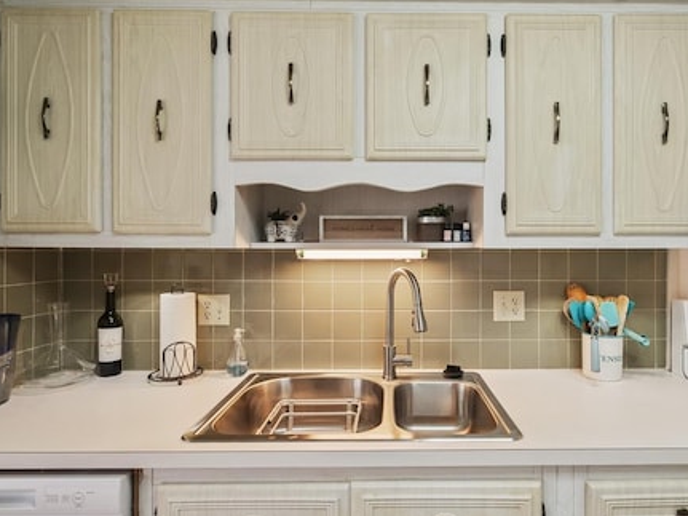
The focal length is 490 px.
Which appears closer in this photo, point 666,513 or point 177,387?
point 666,513

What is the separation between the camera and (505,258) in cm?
176

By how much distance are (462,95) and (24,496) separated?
1.51 meters

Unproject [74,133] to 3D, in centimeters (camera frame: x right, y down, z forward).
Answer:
(-80, -37, 156)

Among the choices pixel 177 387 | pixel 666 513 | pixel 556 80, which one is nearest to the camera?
pixel 666 513

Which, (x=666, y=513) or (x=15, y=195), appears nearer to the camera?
(x=666, y=513)

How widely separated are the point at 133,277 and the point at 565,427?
60.5 inches

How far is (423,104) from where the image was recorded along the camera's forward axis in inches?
57.4

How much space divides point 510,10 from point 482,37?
0.13 metres

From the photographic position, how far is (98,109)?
1551 millimetres

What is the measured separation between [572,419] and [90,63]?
5.67 feet

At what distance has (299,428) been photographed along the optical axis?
172 cm

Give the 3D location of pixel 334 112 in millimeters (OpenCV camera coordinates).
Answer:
(-24, -438, 1482)

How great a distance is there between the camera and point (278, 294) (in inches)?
72.3

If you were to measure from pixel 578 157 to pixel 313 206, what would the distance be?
92 cm

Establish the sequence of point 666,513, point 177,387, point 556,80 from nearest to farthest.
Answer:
point 666,513 → point 556,80 → point 177,387

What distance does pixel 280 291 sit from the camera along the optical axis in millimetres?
1836

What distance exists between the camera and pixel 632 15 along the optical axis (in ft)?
4.62

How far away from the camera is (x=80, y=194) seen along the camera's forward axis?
1559mm

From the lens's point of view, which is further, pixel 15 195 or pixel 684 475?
pixel 15 195

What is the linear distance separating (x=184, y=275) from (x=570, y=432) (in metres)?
1.38

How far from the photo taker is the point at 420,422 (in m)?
1.65

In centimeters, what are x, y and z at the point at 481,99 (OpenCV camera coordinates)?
(42, -48, 144)
